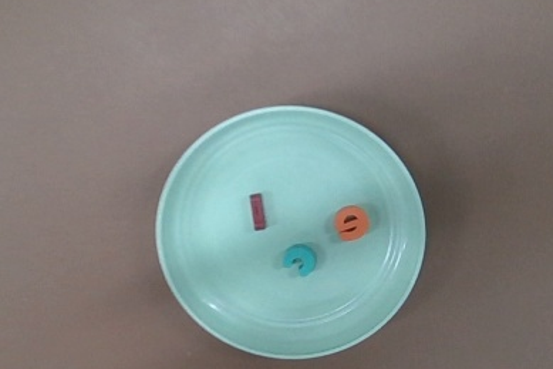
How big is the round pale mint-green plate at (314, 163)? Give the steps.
Real span ≈ 19.7 cm
Edge pixels: (157, 232), (424, 232)
Span in pixels = 424 − 157 = 267 px
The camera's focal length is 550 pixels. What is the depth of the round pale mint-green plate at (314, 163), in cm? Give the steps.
Distance = focal length × real span ÷ span in pixels = 550 × 19.7 ÷ 267 = 40.6 cm
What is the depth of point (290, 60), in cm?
39.4
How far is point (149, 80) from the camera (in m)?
0.408
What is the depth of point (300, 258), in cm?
42.9
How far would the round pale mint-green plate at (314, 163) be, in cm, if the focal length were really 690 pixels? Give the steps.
Distance = focal length × real span ÷ span in pixels = 690 × 19.7 ÷ 267 = 50.9 cm
